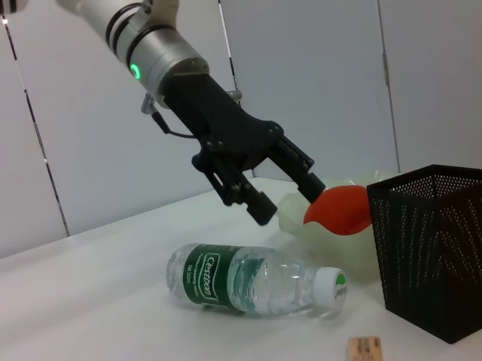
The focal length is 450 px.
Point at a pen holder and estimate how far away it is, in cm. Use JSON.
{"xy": [437, 249], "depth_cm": 31.3}
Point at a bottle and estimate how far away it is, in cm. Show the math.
Location: (248, 279)
Edge pixels: (254, 315), (258, 247)
Apparent size = √((258 - 254)² + (315 - 247)²) = 68 px
Physical size ≈ 5.7 cm
Distance = focal length · physical size / apparent size = 450 · 5.7 / 68 = 37.7 cm
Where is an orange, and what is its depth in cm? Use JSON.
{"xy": [343, 211], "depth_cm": 50.9}
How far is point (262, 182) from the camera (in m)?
0.97
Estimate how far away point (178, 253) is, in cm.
43.4
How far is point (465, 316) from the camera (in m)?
0.33
